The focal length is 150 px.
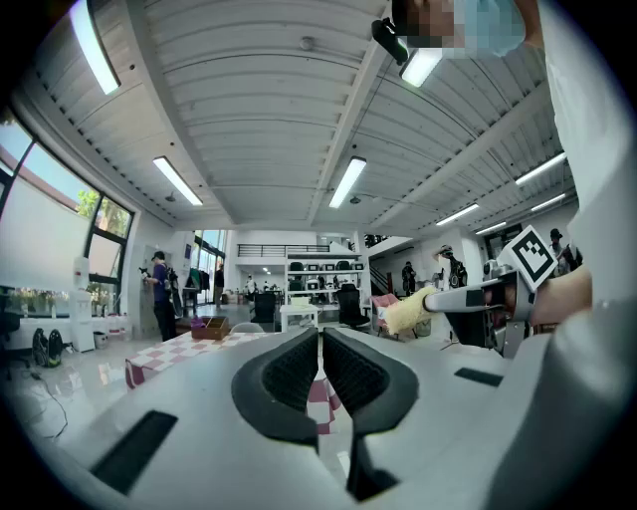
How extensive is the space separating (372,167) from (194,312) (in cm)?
570.4

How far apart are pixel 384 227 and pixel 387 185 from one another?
6.545ft

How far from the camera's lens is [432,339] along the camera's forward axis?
6.959 ft

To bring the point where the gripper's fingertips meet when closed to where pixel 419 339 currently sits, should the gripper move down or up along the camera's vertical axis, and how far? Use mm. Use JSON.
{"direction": "down", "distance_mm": 1503}

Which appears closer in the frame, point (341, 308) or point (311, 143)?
point (311, 143)

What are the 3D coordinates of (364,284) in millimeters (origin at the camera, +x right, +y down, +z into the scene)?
(1197, 787, 3845)

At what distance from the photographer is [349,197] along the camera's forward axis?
10.019 feet

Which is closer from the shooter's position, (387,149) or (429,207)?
(387,149)

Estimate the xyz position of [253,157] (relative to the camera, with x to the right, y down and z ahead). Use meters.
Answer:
(-0.969, -1.419, 1.870)

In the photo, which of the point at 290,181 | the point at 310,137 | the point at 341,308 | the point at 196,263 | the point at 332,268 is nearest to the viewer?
the point at 310,137

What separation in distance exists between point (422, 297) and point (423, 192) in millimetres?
3283

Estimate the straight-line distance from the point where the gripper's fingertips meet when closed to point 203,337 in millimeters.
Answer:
989

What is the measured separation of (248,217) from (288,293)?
7.385ft

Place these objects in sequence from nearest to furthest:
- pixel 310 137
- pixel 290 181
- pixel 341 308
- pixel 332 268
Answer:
pixel 310 137, pixel 290 181, pixel 341 308, pixel 332 268

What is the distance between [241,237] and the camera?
16.667 feet

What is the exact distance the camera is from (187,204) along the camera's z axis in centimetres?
269.6

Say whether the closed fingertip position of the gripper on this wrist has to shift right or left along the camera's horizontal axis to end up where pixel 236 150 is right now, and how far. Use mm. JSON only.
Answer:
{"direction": "left", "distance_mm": 1170}

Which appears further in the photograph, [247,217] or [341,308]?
[247,217]

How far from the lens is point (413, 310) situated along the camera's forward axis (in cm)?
18.1

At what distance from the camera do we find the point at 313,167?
2.19 meters

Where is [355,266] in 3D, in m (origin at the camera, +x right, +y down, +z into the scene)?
(0.890, 0.289, 3.622)

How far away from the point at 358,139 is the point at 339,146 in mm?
319

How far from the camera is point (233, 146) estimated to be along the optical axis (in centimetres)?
161.7

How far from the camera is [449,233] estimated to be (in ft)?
13.86

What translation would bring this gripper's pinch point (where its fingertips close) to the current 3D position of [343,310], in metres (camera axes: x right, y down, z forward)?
(0.483, 1.072, 2.801)

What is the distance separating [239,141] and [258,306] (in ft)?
10.21

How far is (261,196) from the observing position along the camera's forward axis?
9.319 ft
